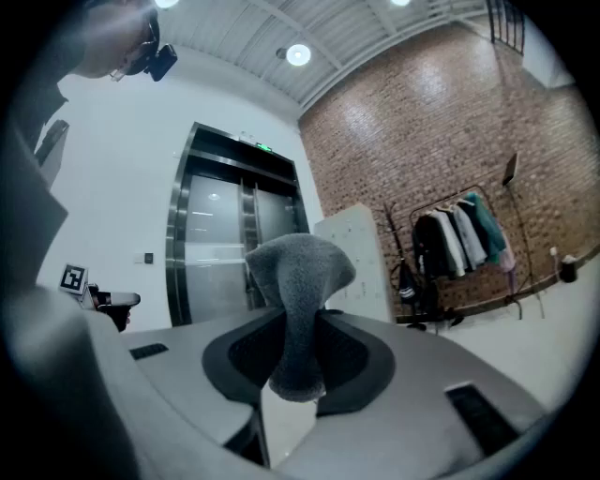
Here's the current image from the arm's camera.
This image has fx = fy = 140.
What's the distance from my viewpoint to the grey cloth @ (x=298, y=271)?
0.3 feet
Check: point (x=288, y=228) nearer than 10 feet to camera? Reply YES or NO.
YES
What's the z-distance of point (x=266, y=116) from the camera?
8.4 feet
Does the gap between the lens and point (x=320, y=179) exceed 6.5 feet? Reply YES or NO.
YES
Pick the farther one: point (x=298, y=337) or point (x=203, y=220).
point (x=203, y=220)
How long would a straight line from point (x=383, y=141) to point (x=298, y=337) be?
8.4 feet
